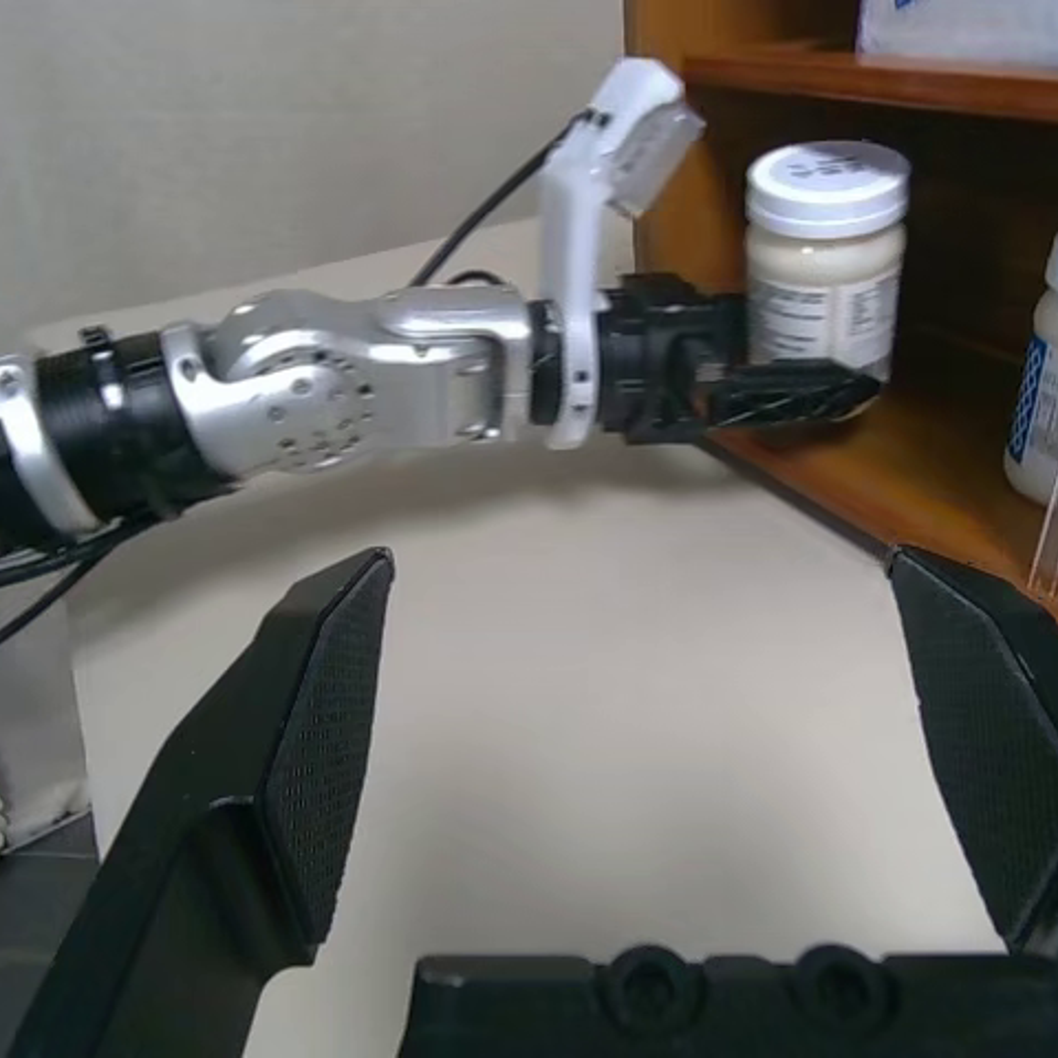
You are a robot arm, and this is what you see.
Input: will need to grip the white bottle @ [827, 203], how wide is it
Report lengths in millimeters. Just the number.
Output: 52
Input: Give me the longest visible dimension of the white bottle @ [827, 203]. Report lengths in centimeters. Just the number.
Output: 7.8
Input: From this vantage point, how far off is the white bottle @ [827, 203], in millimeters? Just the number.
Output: 280
